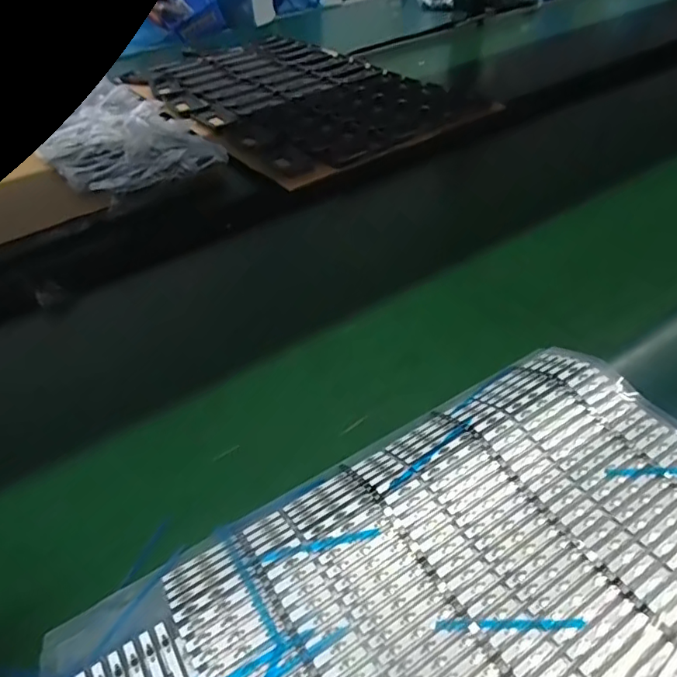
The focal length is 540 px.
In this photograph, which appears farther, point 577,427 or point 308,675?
point 577,427

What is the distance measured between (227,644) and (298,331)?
404mm

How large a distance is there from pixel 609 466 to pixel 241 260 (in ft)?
1.38

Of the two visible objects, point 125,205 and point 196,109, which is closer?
point 125,205

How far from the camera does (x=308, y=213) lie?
56.2 cm

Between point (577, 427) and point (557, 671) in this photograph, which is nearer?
point (557, 671)

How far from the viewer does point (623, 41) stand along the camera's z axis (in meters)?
1.03

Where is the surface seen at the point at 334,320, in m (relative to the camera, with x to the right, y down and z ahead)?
(-0.005, -0.020, 0.595)

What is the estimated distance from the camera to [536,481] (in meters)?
0.26

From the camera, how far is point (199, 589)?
0.23 meters

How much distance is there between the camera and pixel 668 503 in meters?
0.25

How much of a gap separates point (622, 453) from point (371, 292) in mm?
348

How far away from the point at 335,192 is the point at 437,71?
0.48 metres

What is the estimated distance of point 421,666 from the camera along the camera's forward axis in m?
0.21

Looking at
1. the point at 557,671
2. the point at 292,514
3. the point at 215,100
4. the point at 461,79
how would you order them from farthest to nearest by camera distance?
the point at 461,79 → the point at 215,100 → the point at 292,514 → the point at 557,671

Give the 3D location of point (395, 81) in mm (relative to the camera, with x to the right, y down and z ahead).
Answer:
(75, -335, 704)

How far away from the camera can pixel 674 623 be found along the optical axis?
0.22 meters

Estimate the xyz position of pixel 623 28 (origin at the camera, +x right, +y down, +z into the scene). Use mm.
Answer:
(544, -591, 1026)

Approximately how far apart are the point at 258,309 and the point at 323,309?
0.234 feet

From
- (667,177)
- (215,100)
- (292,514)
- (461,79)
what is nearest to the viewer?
(292,514)

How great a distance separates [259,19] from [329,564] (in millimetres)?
1528

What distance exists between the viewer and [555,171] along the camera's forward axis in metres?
0.76

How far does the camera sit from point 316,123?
24.19 inches
